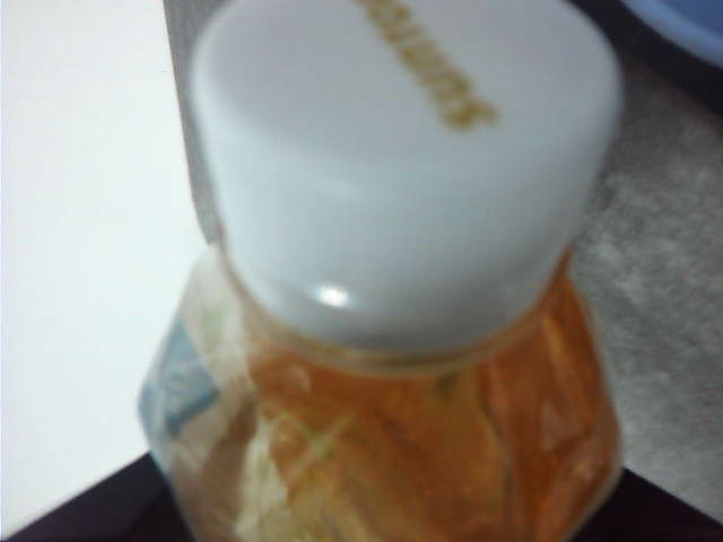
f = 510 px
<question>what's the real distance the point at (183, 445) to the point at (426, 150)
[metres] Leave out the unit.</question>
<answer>0.168</answer>
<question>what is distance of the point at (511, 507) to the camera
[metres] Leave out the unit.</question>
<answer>0.096</answer>
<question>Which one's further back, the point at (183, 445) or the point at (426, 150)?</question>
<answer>point at (426, 150)</answer>
